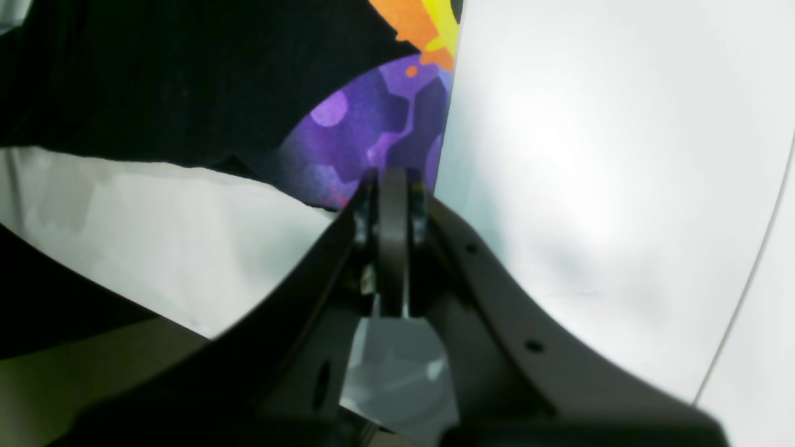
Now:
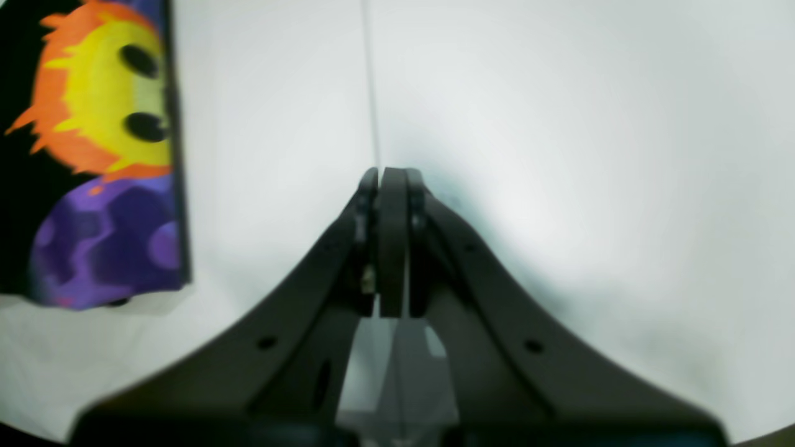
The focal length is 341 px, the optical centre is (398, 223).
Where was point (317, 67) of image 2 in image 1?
[704, 37]
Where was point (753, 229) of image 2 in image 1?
out of view
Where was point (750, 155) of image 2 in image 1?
out of view
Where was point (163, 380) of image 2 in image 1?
on the gripper
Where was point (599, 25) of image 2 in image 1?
out of view
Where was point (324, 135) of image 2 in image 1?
[669, 134]
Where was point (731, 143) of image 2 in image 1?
out of view
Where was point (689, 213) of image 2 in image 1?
out of view
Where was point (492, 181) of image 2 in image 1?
out of view
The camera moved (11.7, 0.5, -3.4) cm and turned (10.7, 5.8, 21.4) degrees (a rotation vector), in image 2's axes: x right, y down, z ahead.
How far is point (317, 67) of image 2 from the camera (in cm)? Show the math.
In image 1: (704, 37)
Lens distortion: small
With the camera's turn undone = (704, 37) rotated by (-10.7, -5.8, -21.4) degrees = (560, 46)
Disparity in x = 560 - 317 = 243 px
Pixels from centre = 560 - 398 = 162 px
Depth = (focal length · move right - pixels from centre · move ahead) / disparity = (341 · 11.7 - 162 · (-3.4)) / 243 = (3989.7 - (-550.8)) / 243 = 4540.5 / 243 = 18.7 cm
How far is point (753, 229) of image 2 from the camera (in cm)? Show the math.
In image 1: out of view, so can't triangulate
Estimated depth ≈ 14.9 cm
